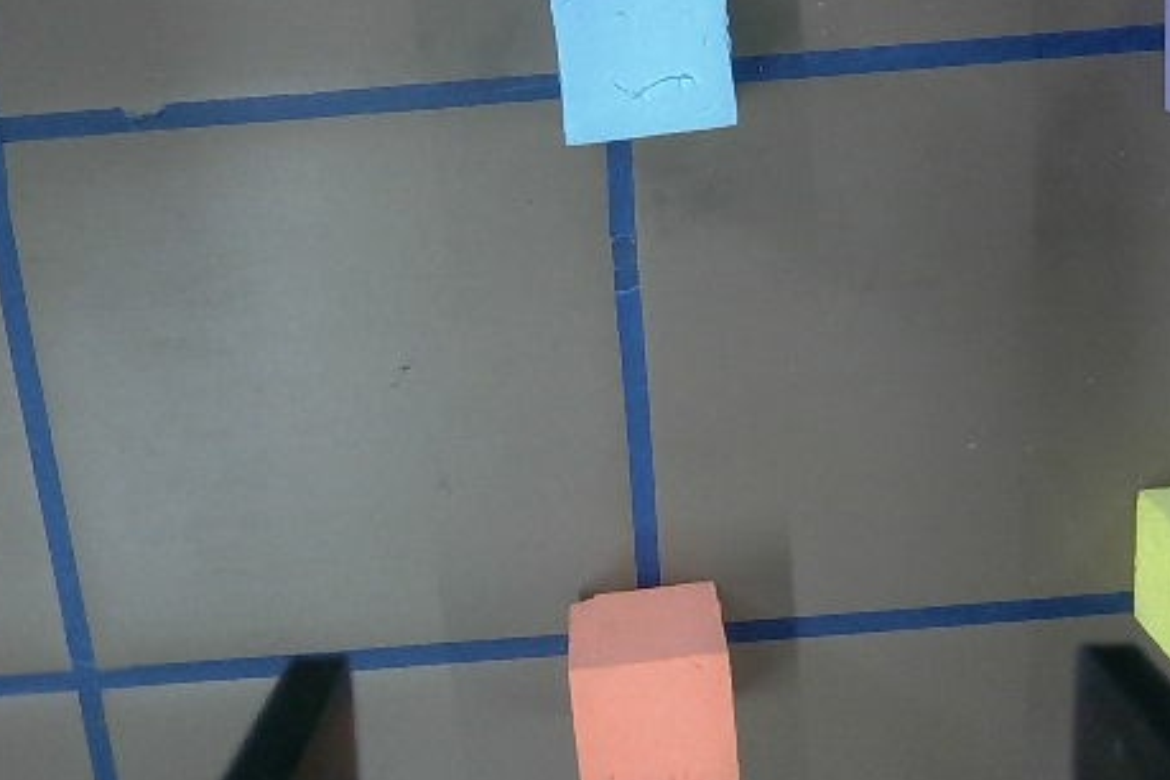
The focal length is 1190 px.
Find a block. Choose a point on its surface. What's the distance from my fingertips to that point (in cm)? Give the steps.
Where the fingertips would meet: at (706, 676), depth ≈ 16.0 cm
Block: at (651, 681), depth ≈ 44.8 cm
Forward = object depth − fingertip depth = 44.8 − 16.0 = 28.8 cm
Right of the fingertips ≈ 0.0 cm
Down from the fingertips ≈ 10.6 cm
Distance = √(forward² + right² + down²) = √(28.8² + 0.0² + 10.6²) = 30.7 cm
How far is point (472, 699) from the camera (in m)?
0.515
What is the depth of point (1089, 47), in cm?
45.8
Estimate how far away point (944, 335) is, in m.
0.482
